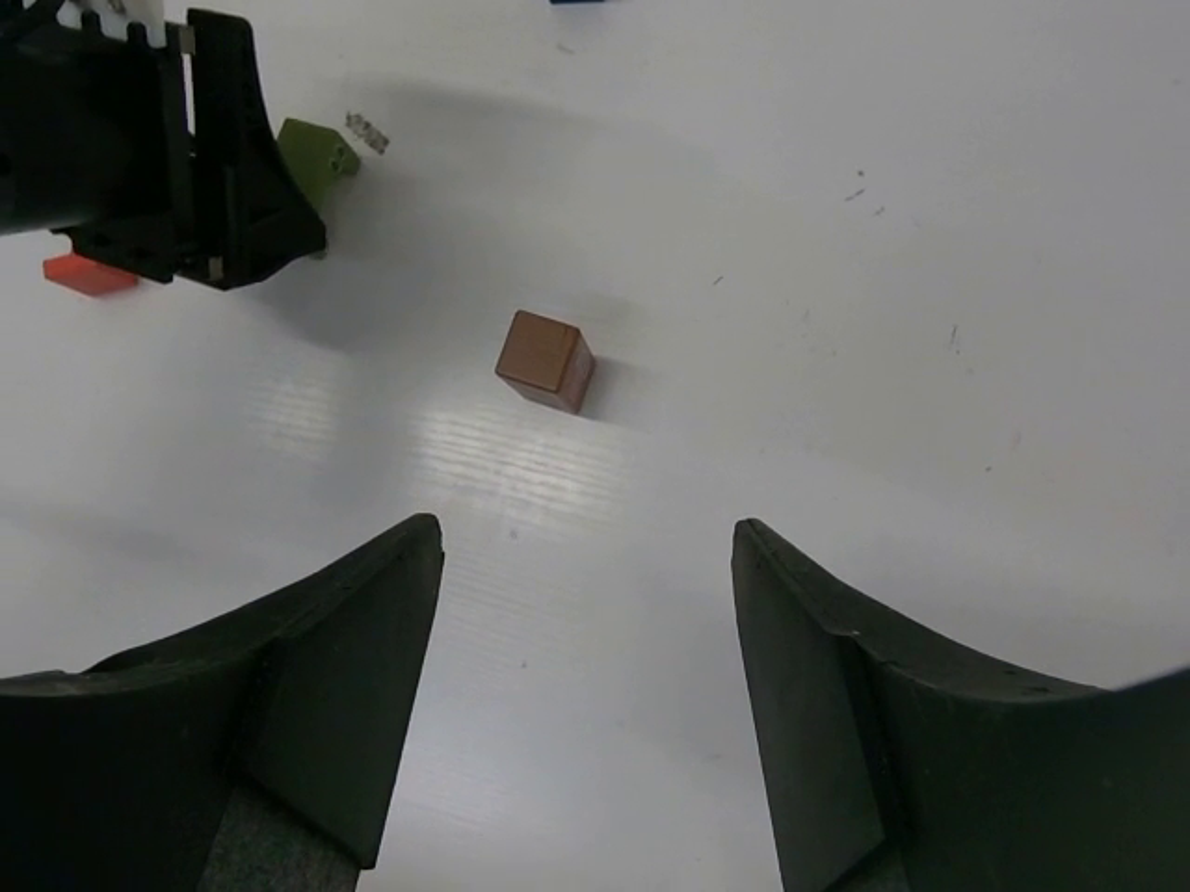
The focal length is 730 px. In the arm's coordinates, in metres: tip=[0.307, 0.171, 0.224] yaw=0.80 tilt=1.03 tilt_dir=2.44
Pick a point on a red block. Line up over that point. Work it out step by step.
Red block: pixel (97, 279)
Where the gripper would land: (651, 544)
Error right in the image ≈ -0.286 m
Error up in the image ≈ 0.136 m
Image right, in the arm's axes = (cos(yaw), sin(yaw)) = (cos(0.80), sin(0.80)) = (0.697, 0.717)
Image up, in the arm's axes = (-sin(yaw), cos(yaw)) = (-0.717, 0.697)
Move = error right · image right + error up · image up = -0.286 · (0.697, 0.717) + 0.136 · (-0.717, 0.697) = (-0.297, -0.110) m
Target = tip + move = (0.307, 0.171) + (-0.297, -0.110) = (0.010, 0.061) m
Length of the move = √((-0.297)² + (-0.110)²) = 0.317 m
Lined up before moving (within 0.02 m)? 0.317 ≥ 0.02, so no
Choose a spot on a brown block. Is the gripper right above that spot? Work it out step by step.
Brown block: pixel (547, 363)
Where the gripper would land: (651, 544)
Error right in the image ≈ -0.039 m
Error up in the image ≈ 0.074 m
Image right, in the arm's axes = (cos(yaw), sin(yaw)) = (cos(0.80), sin(0.80)) = (0.697, 0.717)
Image up, in the arm's axes = (-sin(yaw), cos(yaw)) = (-0.717, 0.697)
Move = error right · image right + error up · image up = -0.039 · (0.697, 0.717) + 0.074 · (-0.717, 0.697) = (-0.080, 0.024) m
Target = tip + move = (0.307, 0.171) + (-0.080, 0.024) = (0.227, 0.195) m
Length of the move = √((-0.080)² + 0.024²) = 0.084 m
Lined up (within 0.02 m)? 0.084 ≥ 0.02, so no
